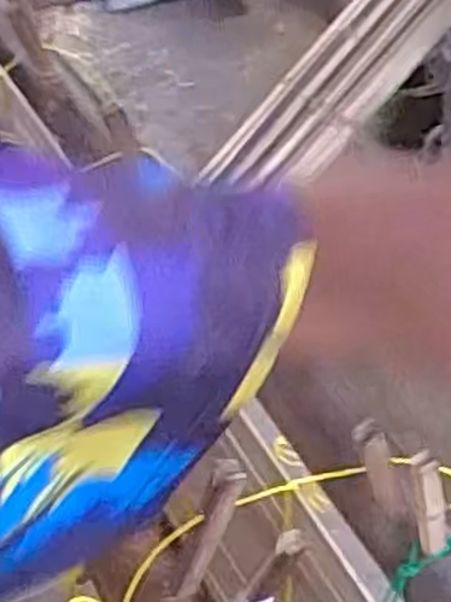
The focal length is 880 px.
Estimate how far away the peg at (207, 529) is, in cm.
42.1
